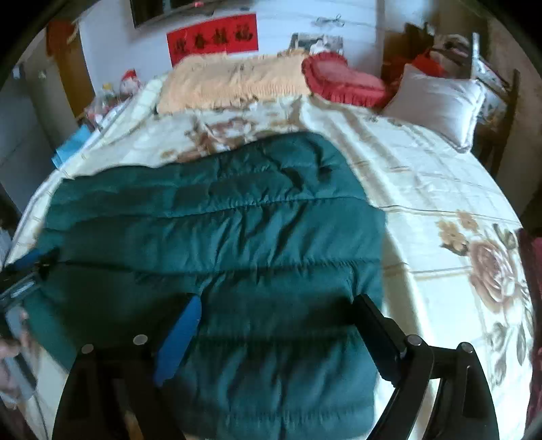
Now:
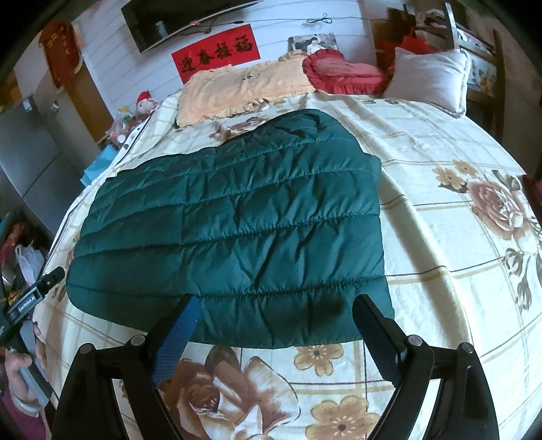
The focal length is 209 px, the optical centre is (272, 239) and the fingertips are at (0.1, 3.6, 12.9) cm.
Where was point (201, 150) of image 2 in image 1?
[168, 165]
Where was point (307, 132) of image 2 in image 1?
[306, 180]
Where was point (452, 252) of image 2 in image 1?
[441, 331]
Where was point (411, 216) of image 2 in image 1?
[408, 293]
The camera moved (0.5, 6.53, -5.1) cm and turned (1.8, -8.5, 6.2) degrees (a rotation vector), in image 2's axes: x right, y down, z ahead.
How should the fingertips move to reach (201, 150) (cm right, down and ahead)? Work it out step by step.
In image 1: (168, 165)
Lens distortion: too large to triangulate
Depth by eye ≈ 24.1 cm
Right of the camera ≈ -9.1 cm
Down from the camera ≈ -11.5 cm
Offset = (right, down, depth) - fingertips = (-9.1, -11.5, 24.1) - (0.1, 3.6, 12.9) = (-9.2, -15.1, 11.2) cm
Would the fingertips close on that exact spot? no
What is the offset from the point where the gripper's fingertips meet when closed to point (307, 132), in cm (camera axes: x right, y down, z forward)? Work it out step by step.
In image 1: (306, 180)
Lens distortion: too large to triangulate
Depth by eye ≈ 19.4 cm
Right of the camera ≈ 3.6 cm
Down from the camera ≈ -11.0 cm
Offset = (right, down, depth) - fingertips = (3.6, -11.0, 19.4) - (0.1, 3.6, 12.9) = (3.5, -14.6, 6.5) cm
Would the fingertips close on that exact spot? no
